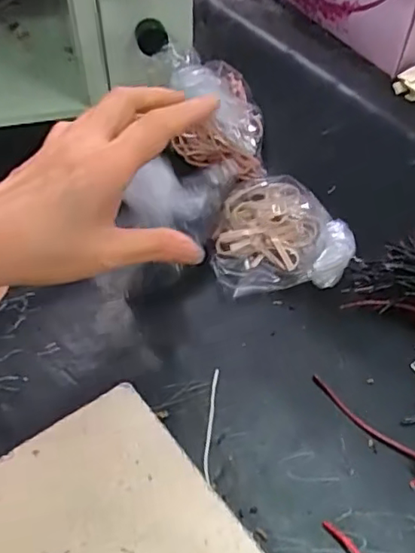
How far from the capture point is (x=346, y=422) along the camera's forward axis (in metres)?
0.413

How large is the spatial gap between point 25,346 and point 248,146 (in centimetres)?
26.1

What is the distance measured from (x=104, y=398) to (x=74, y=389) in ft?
0.144

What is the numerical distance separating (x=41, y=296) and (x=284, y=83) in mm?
313

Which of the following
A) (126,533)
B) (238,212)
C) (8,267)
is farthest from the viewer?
(238,212)

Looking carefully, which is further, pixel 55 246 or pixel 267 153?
pixel 267 153

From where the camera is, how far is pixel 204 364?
0.439 m

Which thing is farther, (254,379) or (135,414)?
(254,379)

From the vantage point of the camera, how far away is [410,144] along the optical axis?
514mm

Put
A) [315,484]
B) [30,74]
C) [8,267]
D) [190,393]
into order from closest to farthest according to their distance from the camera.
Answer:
[8,267] < [315,484] < [190,393] < [30,74]

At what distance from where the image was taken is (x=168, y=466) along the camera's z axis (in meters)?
0.364

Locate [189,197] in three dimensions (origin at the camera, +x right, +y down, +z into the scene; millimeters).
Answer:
(-14, -63, 476)

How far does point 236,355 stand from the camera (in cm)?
44.6

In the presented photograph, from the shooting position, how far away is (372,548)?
0.355 meters

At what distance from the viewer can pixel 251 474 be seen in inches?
15.18

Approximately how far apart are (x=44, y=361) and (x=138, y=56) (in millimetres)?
331

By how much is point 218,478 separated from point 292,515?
5.5cm

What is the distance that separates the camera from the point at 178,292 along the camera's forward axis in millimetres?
474

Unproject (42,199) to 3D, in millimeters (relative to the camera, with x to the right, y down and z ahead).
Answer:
(-81, -38, 301)

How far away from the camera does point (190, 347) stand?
0.450 meters

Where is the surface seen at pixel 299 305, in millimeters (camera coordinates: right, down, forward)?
(76, 24, 473)

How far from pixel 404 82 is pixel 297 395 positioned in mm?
315

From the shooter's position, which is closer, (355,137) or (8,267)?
(8,267)
